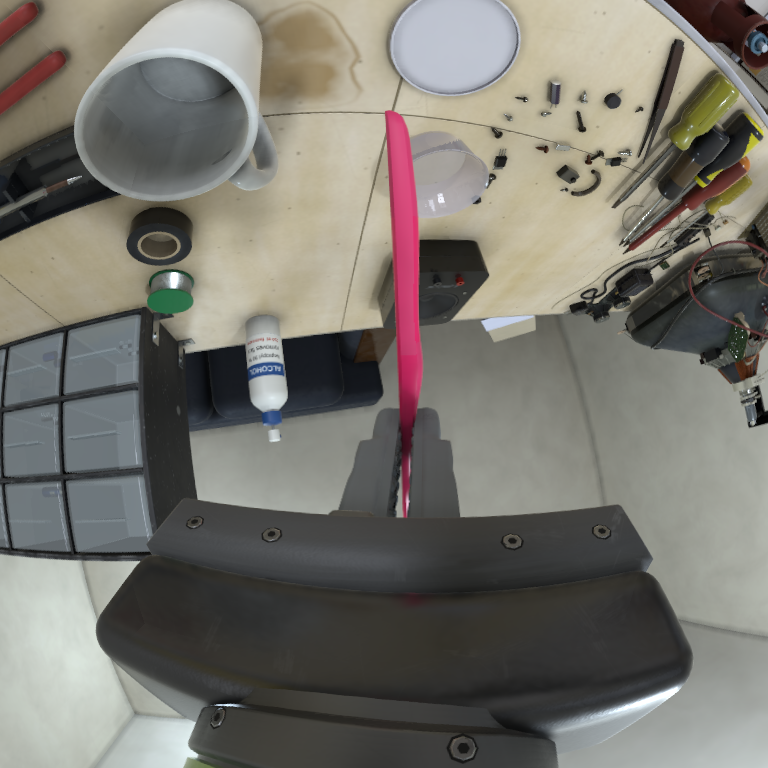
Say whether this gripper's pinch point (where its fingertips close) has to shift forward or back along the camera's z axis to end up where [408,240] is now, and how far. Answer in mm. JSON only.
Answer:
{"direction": "back", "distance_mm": 47}

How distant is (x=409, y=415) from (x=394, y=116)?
4.54 inches

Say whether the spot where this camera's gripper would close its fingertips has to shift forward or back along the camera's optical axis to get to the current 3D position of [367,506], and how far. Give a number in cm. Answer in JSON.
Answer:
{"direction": "back", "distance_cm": 6.7}

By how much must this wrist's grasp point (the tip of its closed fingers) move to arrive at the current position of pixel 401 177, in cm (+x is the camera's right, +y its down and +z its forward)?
(-0.5, -9.1, -5.5)

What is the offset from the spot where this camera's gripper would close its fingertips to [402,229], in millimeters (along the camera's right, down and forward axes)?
(-5, -73, -48)

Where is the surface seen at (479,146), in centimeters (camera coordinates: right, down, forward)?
(7.9, -19.8, 24.2)

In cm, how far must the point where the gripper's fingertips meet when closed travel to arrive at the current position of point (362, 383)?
165.1

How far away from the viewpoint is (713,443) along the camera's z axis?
1.29 m

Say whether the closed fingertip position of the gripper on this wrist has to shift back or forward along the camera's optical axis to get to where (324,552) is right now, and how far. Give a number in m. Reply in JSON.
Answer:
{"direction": "back", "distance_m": 0.098}

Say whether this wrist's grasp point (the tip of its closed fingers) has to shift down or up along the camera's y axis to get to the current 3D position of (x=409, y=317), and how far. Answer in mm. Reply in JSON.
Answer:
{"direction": "up", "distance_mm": 44}

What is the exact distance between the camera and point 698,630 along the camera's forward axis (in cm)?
113.8

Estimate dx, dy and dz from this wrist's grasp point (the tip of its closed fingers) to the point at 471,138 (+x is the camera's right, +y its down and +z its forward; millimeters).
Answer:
(59, -218, 70)

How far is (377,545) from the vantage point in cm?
6.6

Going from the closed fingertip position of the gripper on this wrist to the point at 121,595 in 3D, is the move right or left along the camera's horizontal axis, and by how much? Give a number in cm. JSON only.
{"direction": "left", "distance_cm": 6.3}

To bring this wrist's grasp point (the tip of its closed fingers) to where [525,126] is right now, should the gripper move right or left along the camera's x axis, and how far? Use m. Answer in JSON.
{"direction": "right", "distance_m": 0.104}

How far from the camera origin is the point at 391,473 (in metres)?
0.11

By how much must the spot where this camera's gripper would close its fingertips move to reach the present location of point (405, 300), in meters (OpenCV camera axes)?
(-0.004, -0.050, -0.038)

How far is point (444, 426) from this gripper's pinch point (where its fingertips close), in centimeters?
197.1
